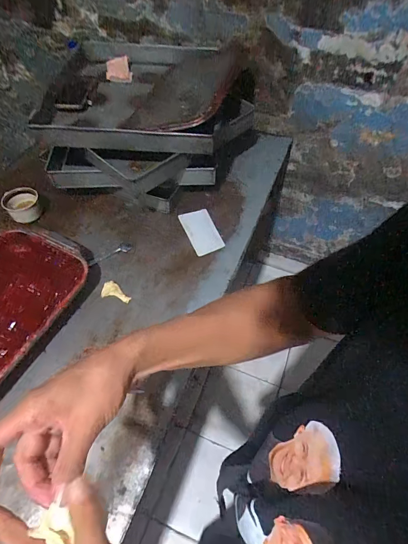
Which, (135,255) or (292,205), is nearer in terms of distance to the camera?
(135,255)

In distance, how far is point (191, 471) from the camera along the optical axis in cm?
119.9

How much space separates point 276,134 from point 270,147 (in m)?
0.05

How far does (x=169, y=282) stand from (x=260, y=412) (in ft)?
2.60

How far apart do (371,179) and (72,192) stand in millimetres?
978

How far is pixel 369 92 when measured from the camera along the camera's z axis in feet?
3.11

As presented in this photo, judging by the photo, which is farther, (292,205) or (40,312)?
(292,205)

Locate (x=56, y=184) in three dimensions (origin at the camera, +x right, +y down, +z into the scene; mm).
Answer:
(-412, -245, 898)

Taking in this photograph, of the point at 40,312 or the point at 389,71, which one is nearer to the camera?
the point at 40,312

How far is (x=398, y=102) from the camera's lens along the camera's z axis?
3.052ft

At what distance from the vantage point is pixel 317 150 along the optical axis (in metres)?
1.14

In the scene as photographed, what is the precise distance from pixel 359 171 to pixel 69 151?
3.239 ft

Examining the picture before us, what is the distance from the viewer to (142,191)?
2.909 feet

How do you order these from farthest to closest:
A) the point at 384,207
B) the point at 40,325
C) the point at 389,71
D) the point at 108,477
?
the point at 384,207 → the point at 389,71 → the point at 40,325 → the point at 108,477

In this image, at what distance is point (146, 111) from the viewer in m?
1.10

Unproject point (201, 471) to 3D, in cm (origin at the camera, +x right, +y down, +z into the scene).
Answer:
(-0.9, 74.7, 120.5)

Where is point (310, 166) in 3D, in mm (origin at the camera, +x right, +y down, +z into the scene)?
(398, -392, 1198)

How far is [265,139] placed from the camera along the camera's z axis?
1081 millimetres

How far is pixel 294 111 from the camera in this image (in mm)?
1060

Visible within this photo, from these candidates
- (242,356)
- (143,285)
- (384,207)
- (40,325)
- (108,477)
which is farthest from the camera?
(384,207)

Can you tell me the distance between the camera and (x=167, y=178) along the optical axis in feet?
2.79

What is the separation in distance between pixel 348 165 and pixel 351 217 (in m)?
0.20

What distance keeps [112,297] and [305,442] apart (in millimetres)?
571
